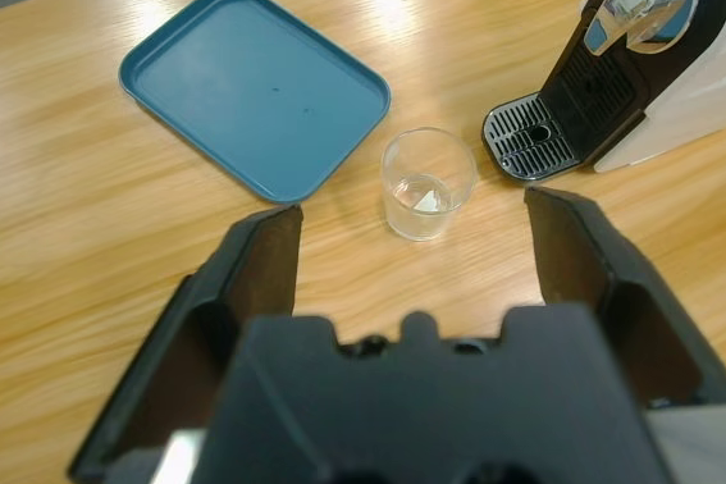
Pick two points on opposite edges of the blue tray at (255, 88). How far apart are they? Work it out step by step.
Real size ≈ 17.4 cm
Edge pixels: (204, 153), (303, 22)
Size in the image = √((303 - 204)² + (153 - 22)²) = 164 px
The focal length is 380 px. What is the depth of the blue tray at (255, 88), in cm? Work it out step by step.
Distance = focal length × real size / size in the image = 380 × 17.4 / 164 = 40.3 cm
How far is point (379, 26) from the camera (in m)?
0.416
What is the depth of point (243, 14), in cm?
40.8
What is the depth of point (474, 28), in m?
0.423
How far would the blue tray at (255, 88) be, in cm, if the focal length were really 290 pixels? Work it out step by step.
Distance = focal length × real size / size in the image = 290 × 17.4 / 164 = 30.8 cm
